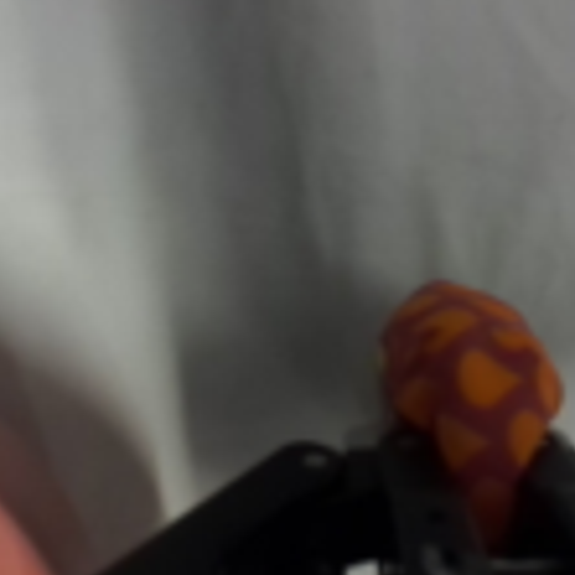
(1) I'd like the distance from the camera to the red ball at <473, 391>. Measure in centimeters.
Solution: 11.2
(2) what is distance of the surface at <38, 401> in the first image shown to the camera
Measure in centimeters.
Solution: 16.8
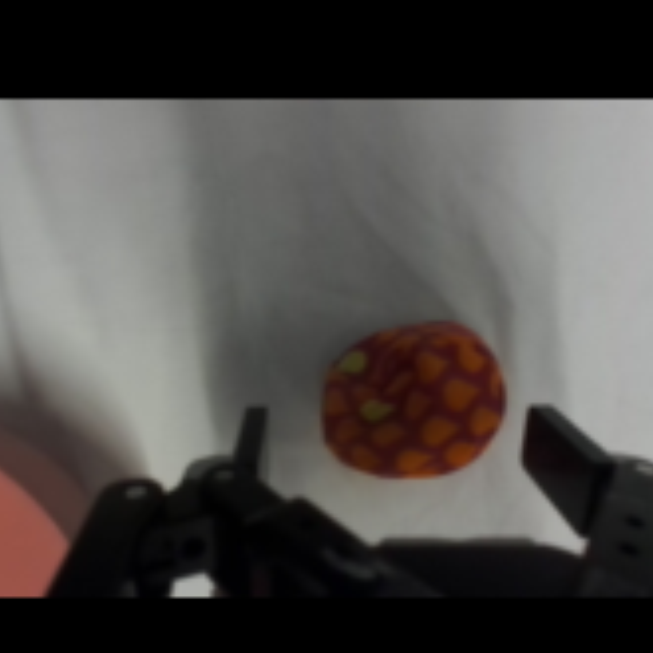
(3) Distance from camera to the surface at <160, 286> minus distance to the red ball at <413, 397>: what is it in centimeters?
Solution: 3.8
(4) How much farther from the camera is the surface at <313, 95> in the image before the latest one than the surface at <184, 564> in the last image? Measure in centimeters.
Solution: 6.0
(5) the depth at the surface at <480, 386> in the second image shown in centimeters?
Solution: 15.9
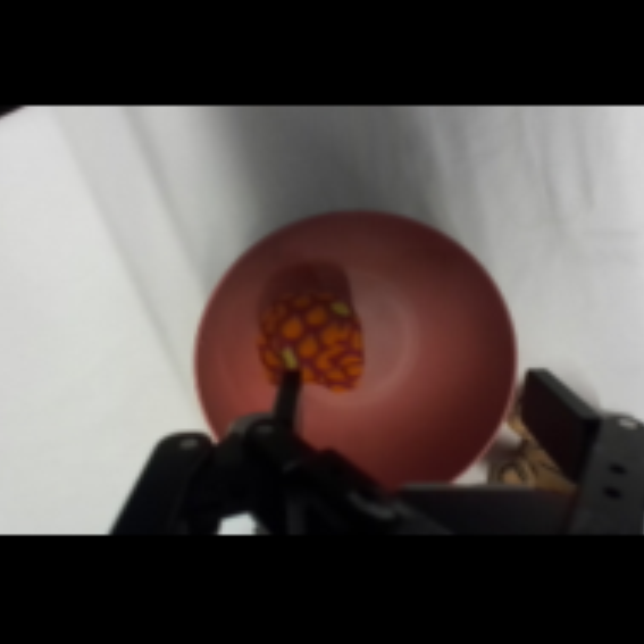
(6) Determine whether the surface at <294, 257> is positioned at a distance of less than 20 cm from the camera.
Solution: no
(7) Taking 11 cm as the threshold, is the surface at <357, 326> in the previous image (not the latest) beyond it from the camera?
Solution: yes
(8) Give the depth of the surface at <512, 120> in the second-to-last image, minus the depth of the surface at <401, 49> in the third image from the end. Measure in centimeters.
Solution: 4.6
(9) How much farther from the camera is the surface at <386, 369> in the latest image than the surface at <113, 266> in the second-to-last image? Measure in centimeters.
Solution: 8.4
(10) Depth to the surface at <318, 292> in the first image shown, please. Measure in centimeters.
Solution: 16.4
